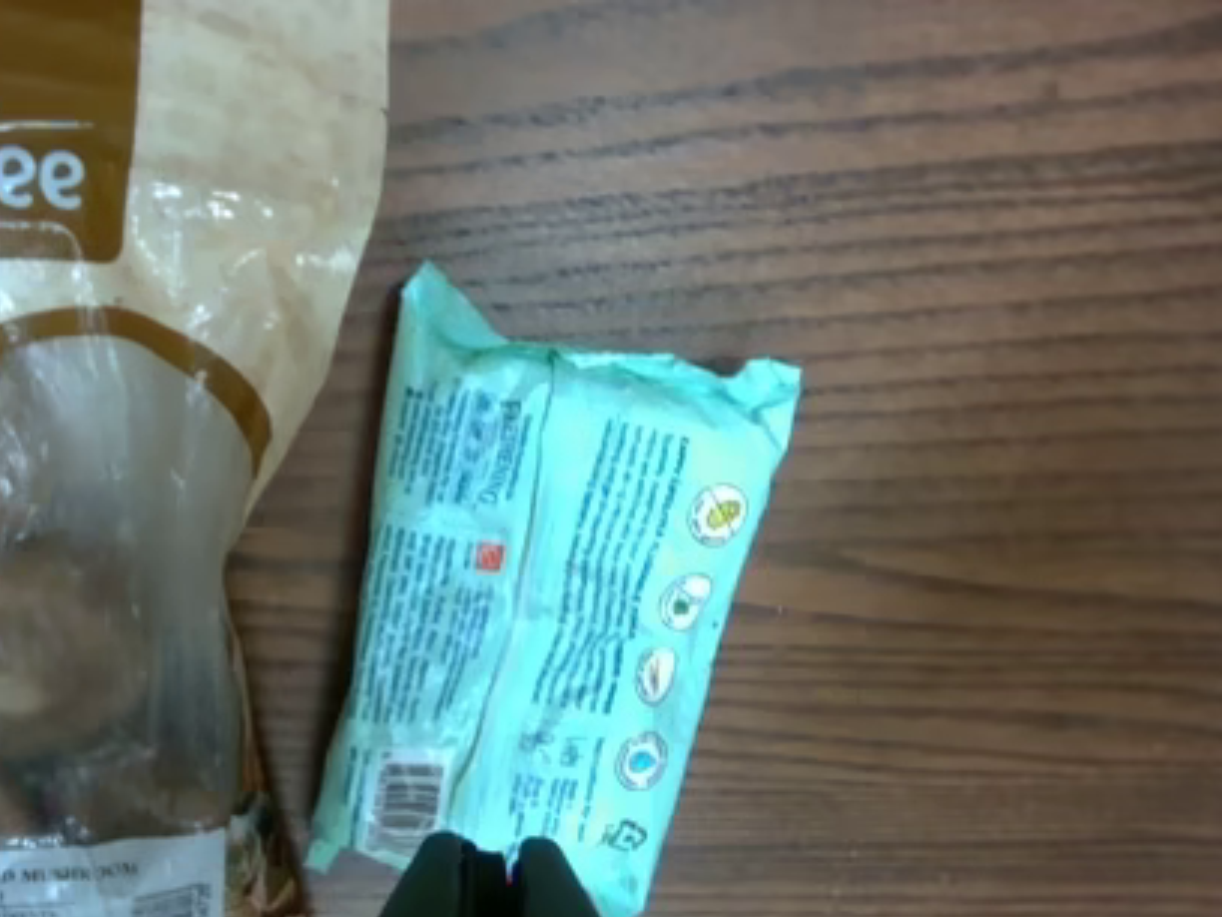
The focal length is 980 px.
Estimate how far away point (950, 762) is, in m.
0.24
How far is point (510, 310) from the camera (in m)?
0.20
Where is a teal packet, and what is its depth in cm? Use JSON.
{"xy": [579, 462], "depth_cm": 18.4}
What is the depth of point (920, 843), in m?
0.24
